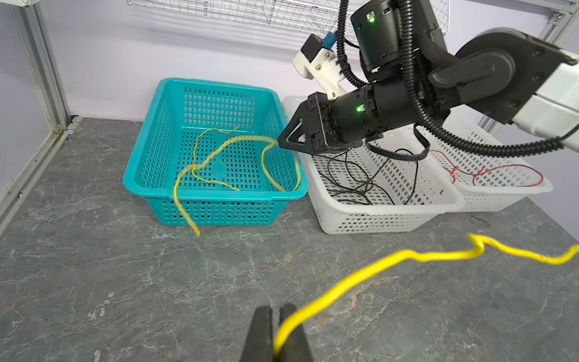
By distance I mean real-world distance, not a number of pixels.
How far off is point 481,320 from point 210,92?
639 mm

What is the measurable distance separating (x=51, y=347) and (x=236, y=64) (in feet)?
1.850

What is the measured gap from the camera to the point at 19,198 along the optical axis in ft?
1.337

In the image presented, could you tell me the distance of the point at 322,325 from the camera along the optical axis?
1.276 ft

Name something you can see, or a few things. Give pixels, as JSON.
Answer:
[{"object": "yellow cable", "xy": [423, 255]}]

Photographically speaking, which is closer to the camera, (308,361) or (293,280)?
(308,361)

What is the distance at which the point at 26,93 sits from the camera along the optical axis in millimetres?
482

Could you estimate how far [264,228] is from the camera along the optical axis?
19.02 inches

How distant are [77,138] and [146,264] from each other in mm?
340

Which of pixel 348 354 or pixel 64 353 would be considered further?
pixel 348 354

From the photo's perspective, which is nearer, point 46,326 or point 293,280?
point 46,326

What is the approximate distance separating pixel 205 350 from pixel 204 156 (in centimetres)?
35.3

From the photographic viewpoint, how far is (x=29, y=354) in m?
0.286

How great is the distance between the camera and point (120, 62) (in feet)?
1.854

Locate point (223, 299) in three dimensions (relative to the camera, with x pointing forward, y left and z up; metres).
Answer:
(0.379, 0.093, -0.153)

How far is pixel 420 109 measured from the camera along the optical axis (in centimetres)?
26.5

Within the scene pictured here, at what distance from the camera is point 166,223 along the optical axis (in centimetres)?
42.9

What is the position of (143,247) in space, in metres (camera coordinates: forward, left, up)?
(0.403, 0.222, -0.094)
